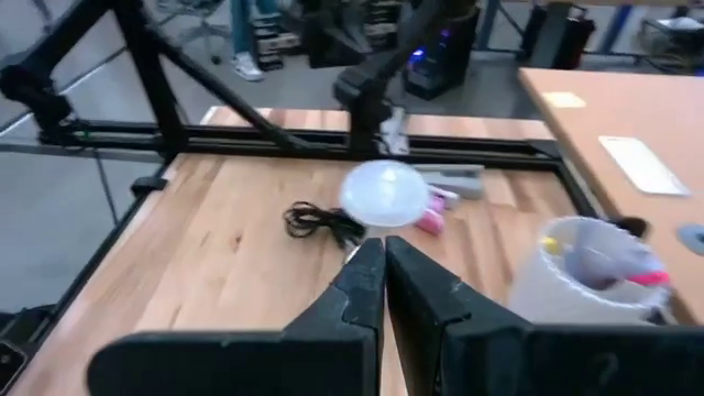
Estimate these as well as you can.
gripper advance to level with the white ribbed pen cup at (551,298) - 21 cm
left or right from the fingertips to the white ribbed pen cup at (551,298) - Right
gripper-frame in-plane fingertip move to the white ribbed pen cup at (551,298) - Right: 19 cm; down: 17 cm
